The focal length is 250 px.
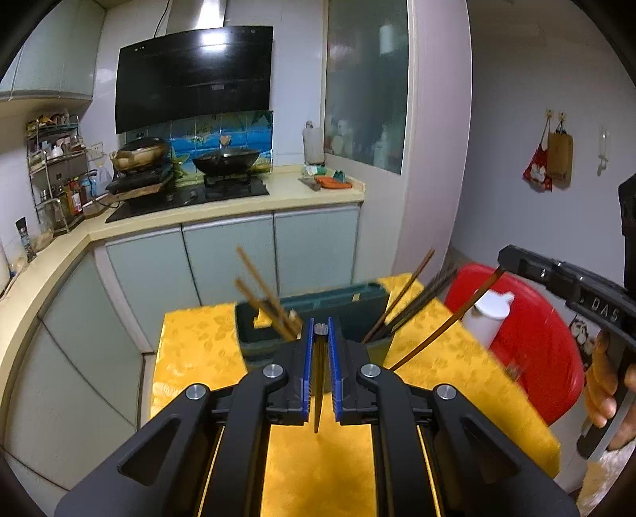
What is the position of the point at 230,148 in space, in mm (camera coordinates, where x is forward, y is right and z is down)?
(926, -374, -497)

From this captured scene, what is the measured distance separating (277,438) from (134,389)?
1.038 meters

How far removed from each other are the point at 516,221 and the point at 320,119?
5.336 feet

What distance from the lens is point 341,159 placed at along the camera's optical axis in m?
1.163

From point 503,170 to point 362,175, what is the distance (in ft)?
4.571

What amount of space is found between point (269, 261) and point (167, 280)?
0.454 m

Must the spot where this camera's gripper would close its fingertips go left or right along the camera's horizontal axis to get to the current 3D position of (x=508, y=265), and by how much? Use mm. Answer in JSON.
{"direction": "right", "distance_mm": 138}

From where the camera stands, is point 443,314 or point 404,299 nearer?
point 443,314

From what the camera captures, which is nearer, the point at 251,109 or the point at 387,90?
the point at 387,90

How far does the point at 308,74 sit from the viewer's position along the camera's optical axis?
3.648ft

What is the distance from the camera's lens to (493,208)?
1.603 metres

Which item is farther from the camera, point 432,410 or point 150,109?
point 150,109

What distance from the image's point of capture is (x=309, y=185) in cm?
108.4

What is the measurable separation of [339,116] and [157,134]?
0.997 m

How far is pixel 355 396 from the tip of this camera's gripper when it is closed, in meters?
0.063

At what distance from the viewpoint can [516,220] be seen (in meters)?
1.418

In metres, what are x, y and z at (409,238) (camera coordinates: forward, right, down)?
(0.870, 0.345, -0.098)

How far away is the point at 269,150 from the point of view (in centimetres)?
129.3

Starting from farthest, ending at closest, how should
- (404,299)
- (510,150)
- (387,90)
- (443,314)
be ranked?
(510,150) → (387,90) → (404,299) → (443,314)

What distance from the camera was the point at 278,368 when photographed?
0.263 feet

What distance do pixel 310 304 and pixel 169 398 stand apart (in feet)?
0.987

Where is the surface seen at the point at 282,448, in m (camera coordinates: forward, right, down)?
(0.273, -0.049, 0.262)

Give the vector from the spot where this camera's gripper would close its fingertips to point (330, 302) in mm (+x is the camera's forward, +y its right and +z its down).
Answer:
(186, 17, 15)

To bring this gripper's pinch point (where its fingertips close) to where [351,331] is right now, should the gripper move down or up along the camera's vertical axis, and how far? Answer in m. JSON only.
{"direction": "down", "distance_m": 0.065}

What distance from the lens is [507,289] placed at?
66.7 centimetres

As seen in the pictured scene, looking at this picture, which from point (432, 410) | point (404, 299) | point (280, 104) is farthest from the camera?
point (280, 104)

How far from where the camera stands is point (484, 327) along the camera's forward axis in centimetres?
57.0
